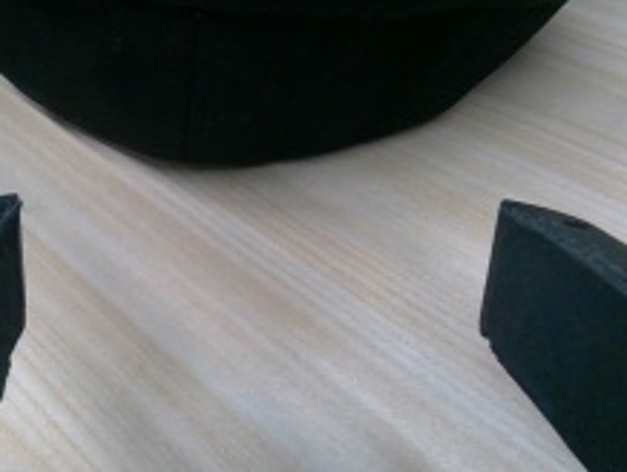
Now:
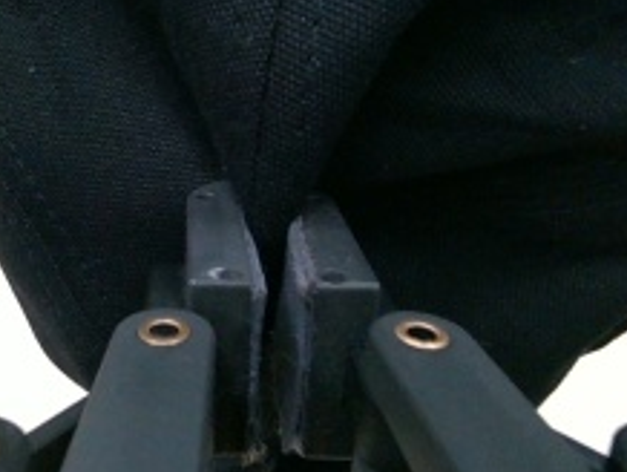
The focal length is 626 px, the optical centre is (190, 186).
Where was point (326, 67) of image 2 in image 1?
moved
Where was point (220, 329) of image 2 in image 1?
on the gripper
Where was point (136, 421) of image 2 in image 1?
on the gripper
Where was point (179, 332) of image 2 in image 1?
on the gripper
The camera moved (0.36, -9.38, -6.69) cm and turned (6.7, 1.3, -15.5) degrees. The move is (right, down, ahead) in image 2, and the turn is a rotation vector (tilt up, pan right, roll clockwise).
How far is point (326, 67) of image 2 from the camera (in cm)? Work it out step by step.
Same point in image 1: it moved, so can't triangulate
Depth ≈ 8.1 cm
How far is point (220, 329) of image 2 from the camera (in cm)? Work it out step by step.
Same point in image 1: it moves with the camera, so can't triangulate
Depth ≈ 7.7 cm
